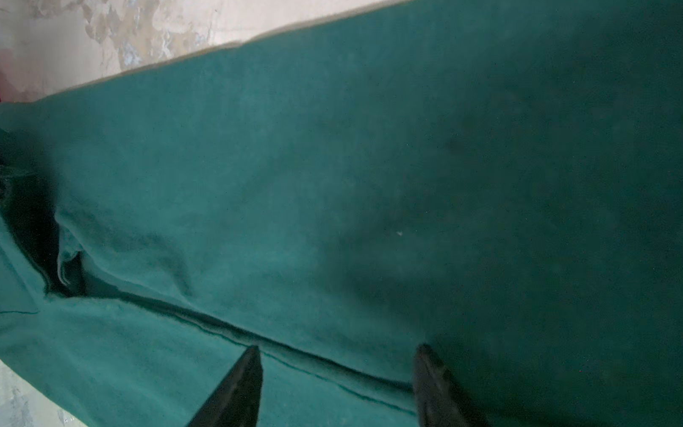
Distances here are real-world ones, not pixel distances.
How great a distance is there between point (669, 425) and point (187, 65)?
8.59 inches

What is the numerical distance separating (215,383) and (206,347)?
0.019 metres

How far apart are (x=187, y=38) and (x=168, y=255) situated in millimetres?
113

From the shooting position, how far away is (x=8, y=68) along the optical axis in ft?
0.952

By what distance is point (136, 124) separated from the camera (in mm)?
169

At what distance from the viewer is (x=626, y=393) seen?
0.262 feet

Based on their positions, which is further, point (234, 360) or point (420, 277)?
point (234, 360)

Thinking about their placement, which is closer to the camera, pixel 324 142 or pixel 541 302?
pixel 541 302

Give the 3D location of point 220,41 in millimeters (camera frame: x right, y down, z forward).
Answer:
(-61, -82, 141)

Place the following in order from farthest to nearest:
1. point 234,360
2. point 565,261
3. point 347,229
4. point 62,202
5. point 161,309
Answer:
point 62,202 → point 161,309 → point 234,360 → point 347,229 → point 565,261

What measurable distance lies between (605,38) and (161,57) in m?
0.204

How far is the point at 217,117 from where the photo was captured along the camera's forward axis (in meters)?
0.137

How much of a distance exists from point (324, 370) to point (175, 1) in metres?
0.199

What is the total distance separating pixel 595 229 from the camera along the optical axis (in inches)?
3.14

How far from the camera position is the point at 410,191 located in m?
0.101

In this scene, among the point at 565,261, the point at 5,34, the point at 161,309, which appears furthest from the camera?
the point at 5,34

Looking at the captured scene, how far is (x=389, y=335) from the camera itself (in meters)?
0.108

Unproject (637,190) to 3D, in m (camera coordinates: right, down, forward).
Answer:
(0.077, -0.006, 0.075)

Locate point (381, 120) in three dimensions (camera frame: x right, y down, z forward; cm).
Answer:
(1.4, -3.2, 10.2)

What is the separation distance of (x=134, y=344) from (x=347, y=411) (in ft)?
0.490

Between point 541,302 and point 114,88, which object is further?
point 114,88

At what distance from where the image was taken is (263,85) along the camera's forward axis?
123 mm

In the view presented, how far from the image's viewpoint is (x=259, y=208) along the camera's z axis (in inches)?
4.95
